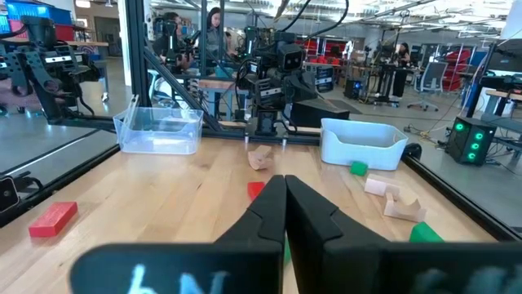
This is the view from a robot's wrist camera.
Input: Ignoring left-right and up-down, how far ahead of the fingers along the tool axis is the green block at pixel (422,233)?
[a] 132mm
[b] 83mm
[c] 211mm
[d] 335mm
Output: [c] 211mm
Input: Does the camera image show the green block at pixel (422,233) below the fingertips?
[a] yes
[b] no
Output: [a] yes
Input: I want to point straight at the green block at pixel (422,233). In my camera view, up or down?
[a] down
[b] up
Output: [a] down
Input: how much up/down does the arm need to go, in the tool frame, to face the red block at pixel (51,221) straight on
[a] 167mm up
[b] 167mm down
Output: [b] 167mm down
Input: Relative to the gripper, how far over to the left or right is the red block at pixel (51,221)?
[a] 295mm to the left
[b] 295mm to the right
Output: [a] 295mm to the left
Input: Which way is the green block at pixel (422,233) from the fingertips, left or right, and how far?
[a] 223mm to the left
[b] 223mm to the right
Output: [b] 223mm to the right
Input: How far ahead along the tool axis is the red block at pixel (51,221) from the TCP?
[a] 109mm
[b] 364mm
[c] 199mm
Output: [c] 199mm
